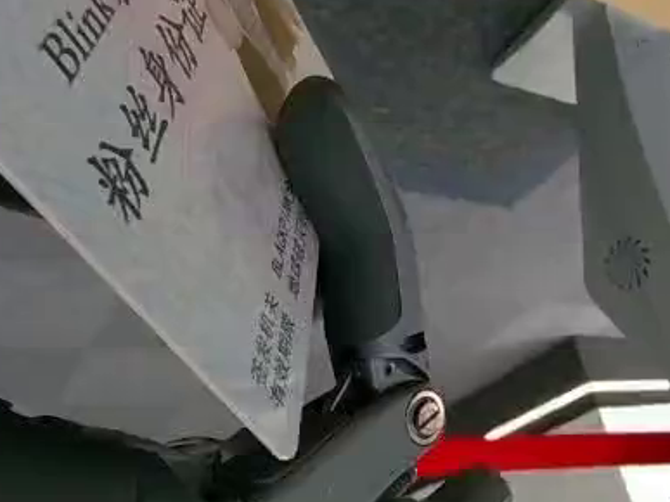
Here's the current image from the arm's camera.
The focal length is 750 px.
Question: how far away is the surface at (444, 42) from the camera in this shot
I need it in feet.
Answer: 4.5 ft.

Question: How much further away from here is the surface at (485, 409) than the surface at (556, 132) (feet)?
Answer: 5.2 ft.

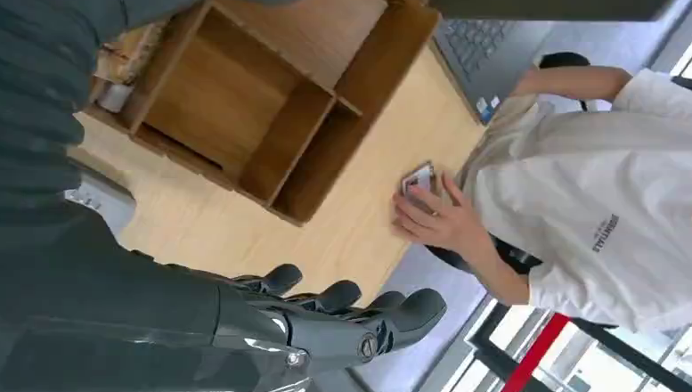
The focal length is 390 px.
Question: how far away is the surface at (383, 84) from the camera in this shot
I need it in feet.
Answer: 1.0 ft.

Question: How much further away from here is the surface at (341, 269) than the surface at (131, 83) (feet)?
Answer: 1.0 ft.

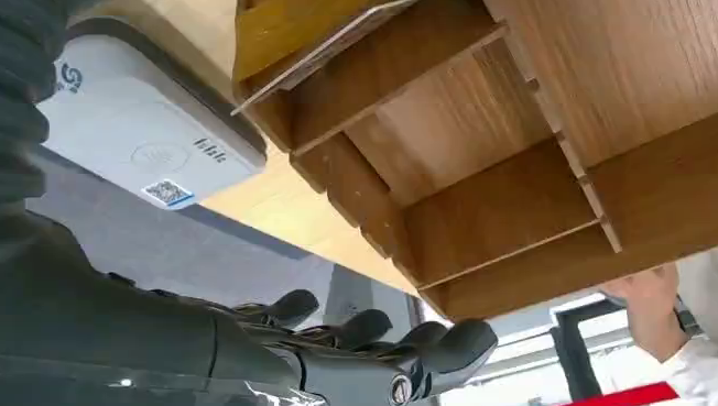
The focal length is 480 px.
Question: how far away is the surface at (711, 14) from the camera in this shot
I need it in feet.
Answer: 0.6 ft.

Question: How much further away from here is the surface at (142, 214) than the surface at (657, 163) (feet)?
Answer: 4.7 ft.

